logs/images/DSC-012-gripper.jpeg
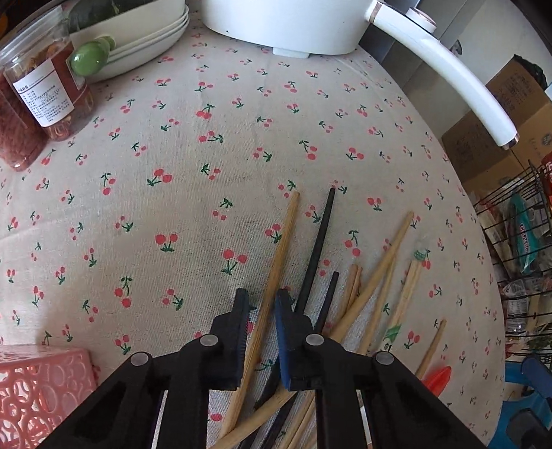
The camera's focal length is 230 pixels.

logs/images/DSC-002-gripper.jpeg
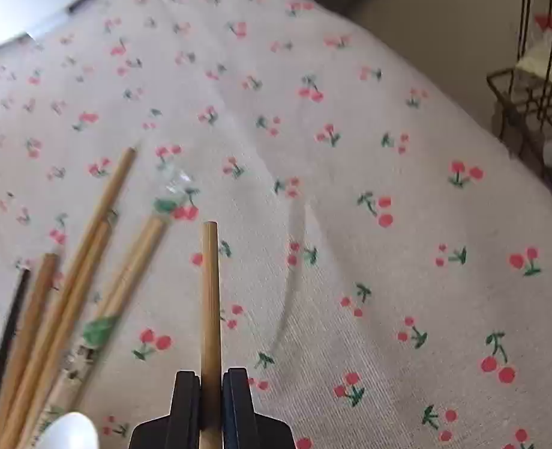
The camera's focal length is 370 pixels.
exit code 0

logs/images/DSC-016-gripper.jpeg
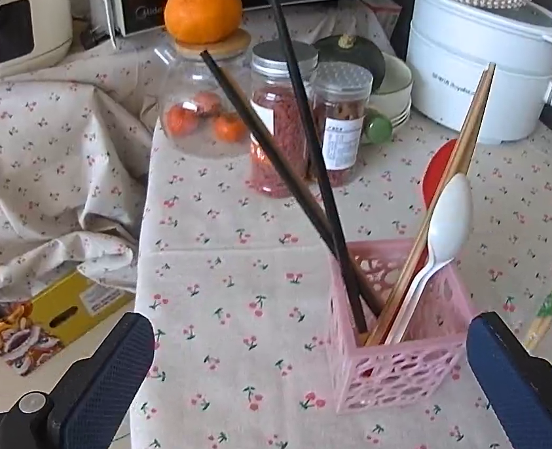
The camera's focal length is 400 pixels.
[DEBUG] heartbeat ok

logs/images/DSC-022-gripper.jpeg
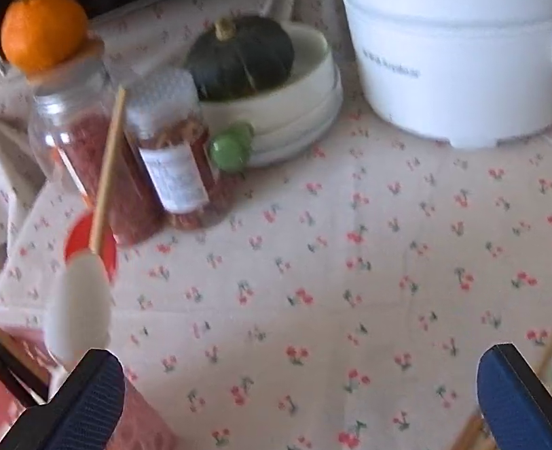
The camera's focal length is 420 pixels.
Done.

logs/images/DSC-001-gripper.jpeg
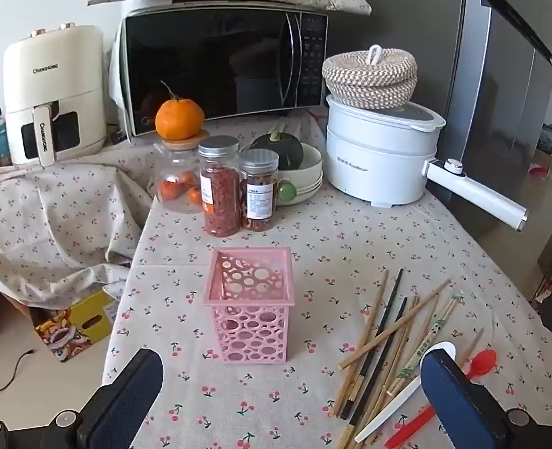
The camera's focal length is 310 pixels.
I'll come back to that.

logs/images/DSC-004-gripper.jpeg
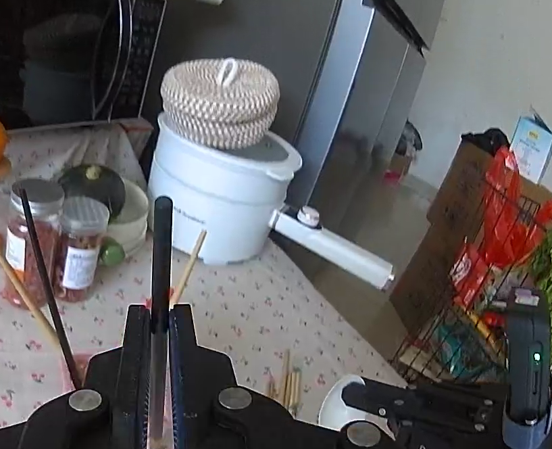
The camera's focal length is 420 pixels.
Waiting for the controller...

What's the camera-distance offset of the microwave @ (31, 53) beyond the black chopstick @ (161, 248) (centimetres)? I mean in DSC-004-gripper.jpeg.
35.6 centimetres.
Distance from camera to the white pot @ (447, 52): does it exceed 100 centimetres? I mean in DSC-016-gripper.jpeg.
No.
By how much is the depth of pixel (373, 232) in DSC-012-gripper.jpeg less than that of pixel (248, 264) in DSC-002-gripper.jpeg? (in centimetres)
2.8 centimetres.
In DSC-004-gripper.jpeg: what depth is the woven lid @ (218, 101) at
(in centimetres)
51.6 centimetres.
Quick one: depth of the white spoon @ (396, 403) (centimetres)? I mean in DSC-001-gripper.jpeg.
24.7 centimetres.
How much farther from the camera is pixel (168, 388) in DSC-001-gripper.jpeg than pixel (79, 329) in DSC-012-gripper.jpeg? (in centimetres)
18.0 centimetres.
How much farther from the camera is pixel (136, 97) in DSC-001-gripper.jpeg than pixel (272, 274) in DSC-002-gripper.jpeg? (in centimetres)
33.2 centimetres.
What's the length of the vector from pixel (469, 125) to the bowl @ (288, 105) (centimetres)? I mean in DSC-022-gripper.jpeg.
15.2 centimetres.
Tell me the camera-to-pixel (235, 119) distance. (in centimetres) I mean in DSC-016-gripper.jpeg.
45.6 centimetres.
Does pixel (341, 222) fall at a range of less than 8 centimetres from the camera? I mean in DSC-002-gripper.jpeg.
No.
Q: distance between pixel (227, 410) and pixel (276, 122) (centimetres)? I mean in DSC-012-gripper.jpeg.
20.6 centimetres.
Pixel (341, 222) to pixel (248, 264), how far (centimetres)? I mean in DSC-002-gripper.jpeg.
4.3 centimetres.
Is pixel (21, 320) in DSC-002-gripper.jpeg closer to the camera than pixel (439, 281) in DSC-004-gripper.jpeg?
Yes.
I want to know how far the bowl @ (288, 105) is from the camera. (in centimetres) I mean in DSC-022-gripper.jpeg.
40.1 centimetres.
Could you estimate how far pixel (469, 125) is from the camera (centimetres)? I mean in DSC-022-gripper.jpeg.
39.0 centimetres.
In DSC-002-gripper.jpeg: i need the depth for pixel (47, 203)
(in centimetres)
23.1 centimetres.
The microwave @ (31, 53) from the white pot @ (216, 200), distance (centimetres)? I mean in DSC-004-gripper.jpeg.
35.2 centimetres.
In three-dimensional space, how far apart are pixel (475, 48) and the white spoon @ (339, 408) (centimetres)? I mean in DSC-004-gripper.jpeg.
309.0 centimetres.
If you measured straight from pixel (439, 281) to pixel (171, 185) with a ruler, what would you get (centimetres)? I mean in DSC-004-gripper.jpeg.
96.6 centimetres.
